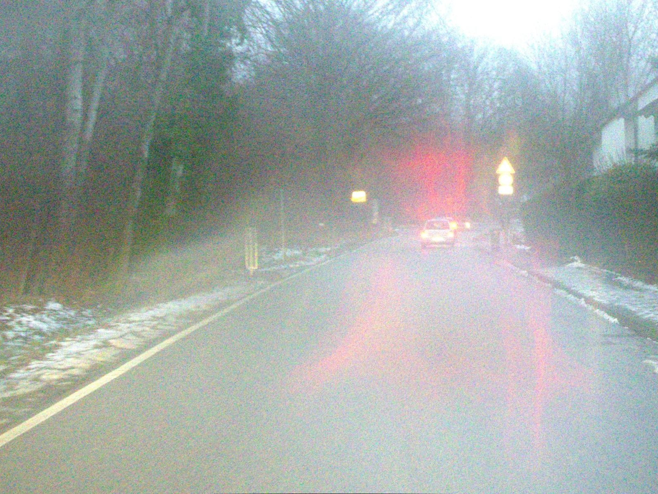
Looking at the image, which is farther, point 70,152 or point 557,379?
point 70,152

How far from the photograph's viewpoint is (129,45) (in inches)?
1161

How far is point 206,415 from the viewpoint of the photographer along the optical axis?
10.8m

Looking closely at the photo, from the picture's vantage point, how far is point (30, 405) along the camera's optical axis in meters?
11.5

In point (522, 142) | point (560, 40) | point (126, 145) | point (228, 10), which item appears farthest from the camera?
point (560, 40)

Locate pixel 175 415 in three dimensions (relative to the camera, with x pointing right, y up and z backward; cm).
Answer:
(-117, -128, -1074)

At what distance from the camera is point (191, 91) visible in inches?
1281

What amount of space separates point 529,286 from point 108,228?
129ft

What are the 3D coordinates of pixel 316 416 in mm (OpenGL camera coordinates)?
(-96, -1314, -10986)

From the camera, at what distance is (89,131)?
28622mm

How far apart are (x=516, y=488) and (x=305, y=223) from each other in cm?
5926

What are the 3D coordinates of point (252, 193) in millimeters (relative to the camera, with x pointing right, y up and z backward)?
(-3132, 2161, -57710)

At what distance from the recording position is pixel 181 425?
34.2 ft

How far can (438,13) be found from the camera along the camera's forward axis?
30862 millimetres

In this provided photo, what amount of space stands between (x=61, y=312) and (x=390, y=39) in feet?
52.2

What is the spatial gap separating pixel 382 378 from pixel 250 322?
7.05 meters

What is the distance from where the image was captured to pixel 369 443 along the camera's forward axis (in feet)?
31.8

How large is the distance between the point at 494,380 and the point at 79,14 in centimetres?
2287

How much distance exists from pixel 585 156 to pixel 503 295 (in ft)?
24.2

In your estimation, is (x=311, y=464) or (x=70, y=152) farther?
(x=70, y=152)

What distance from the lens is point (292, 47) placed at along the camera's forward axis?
3414cm

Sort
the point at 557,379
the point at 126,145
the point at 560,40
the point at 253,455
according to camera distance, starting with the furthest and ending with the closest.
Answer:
the point at 560,40
the point at 126,145
the point at 557,379
the point at 253,455
